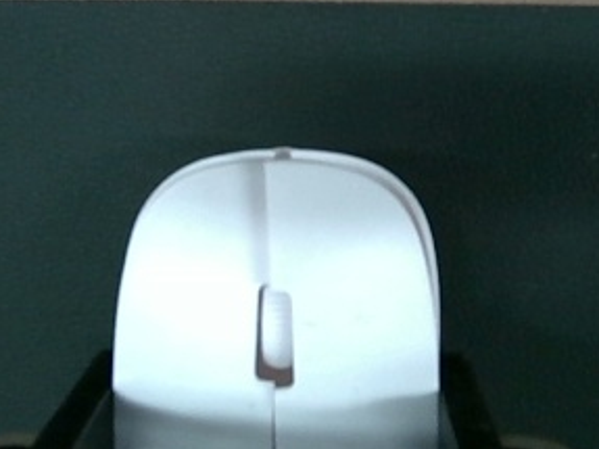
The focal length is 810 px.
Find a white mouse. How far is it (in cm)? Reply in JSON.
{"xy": [276, 347], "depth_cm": 14.3}
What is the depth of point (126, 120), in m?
0.180
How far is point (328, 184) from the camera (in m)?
0.145
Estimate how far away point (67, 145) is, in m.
0.181
